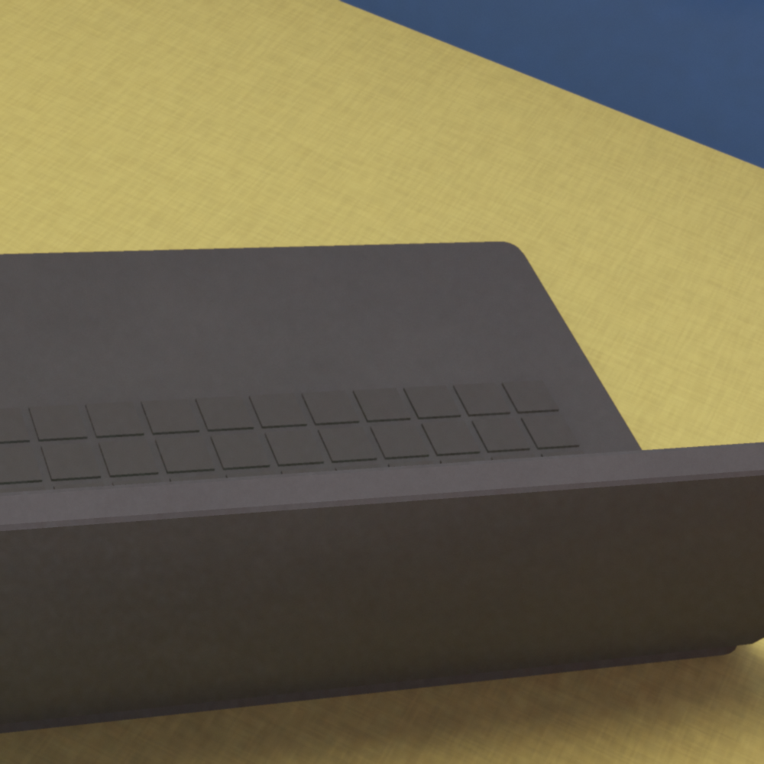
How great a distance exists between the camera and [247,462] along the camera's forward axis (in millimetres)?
724

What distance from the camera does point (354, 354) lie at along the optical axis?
0.783 metres

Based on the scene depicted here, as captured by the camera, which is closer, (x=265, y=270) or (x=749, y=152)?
(x=265, y=270)

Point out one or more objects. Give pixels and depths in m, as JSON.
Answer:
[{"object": "laptop", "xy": [341, 541], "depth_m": 0.499}]

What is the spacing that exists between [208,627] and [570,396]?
0.266 meters

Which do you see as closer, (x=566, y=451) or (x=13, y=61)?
(x=566, y=451)

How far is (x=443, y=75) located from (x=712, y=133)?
4.75 inches

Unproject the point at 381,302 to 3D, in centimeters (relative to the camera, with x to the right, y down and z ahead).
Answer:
(0.0, -2.9, 81.1)

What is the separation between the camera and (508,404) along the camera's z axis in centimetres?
78.0

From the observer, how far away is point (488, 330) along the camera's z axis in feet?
2.662

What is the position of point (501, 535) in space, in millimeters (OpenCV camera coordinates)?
(28, 36, 521)

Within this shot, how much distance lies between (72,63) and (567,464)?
479 millimetres

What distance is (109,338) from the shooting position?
0.760m

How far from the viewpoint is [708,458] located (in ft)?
1.659

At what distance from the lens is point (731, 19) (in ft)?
3.076

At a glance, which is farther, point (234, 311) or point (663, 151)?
point (663, 151)

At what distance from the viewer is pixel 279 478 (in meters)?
0.467

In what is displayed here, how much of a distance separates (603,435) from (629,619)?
5.66 inches
